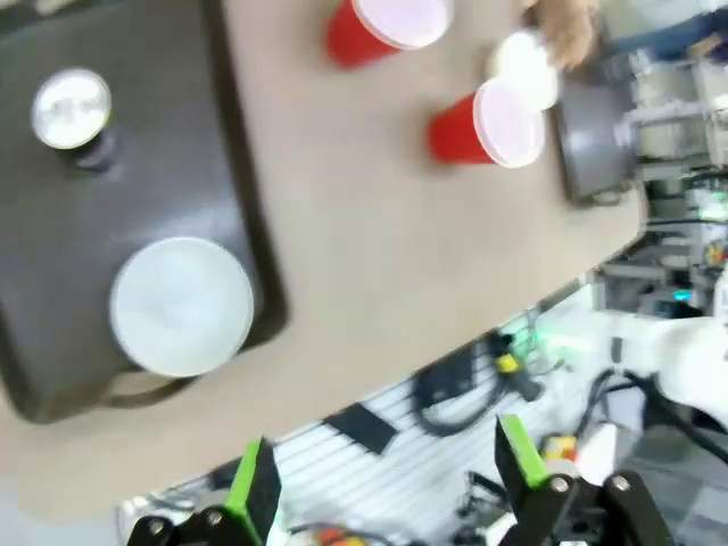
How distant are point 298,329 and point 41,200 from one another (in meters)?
0.285

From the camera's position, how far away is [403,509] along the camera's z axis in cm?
71.4

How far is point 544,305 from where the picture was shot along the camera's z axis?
2.823ft

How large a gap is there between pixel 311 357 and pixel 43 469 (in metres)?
0.318

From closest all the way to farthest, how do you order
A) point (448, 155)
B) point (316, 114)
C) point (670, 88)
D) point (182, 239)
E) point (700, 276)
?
point (182, 239), point (316, 114), point (448, 155), point (700, 276), point (670, 88)

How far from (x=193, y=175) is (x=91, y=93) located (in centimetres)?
15.8

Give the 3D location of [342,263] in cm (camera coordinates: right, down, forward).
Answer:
(-2.2, -1.7, 43.6)

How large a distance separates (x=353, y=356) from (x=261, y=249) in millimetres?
161

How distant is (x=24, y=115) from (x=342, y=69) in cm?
33.0

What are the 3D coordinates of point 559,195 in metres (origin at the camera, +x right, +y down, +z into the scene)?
(0.317, -0.137, 0.609)

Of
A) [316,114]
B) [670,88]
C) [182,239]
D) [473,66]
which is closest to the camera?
[182,239]

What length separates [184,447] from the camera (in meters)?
0.368

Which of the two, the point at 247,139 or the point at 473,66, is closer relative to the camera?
the point at 247,139

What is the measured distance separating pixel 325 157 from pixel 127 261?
0.722ft

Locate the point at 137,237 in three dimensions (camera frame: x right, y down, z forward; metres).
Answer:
(-0.202, -0.038, 0.329)

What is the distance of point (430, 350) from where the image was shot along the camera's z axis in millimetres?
509

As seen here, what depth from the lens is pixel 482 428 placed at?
790 mm

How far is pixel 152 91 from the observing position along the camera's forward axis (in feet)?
1.039

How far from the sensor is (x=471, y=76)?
1.620 ft

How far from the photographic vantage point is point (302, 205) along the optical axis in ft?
1.334

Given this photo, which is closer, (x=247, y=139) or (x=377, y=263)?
(x=247, y=139)

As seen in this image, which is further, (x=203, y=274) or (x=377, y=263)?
(x=377, y=263)

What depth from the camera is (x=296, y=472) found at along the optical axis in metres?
0.599
